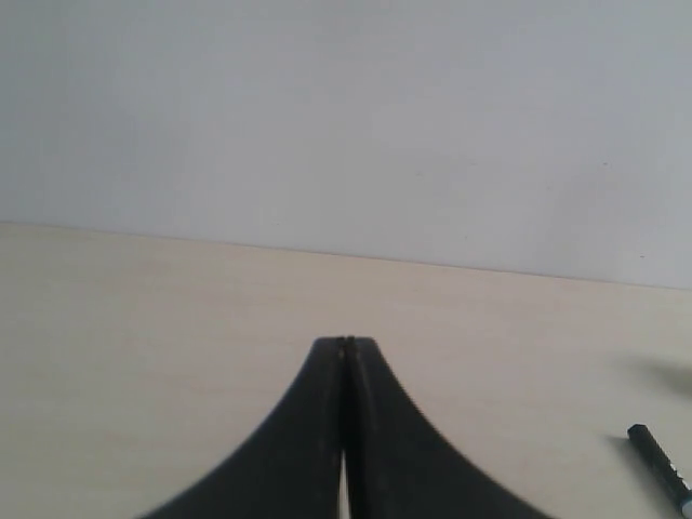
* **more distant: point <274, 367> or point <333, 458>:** point <274, 367>
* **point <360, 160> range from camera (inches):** 25.6
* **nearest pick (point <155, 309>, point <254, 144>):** point <155, 309>
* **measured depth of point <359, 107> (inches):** 24.5
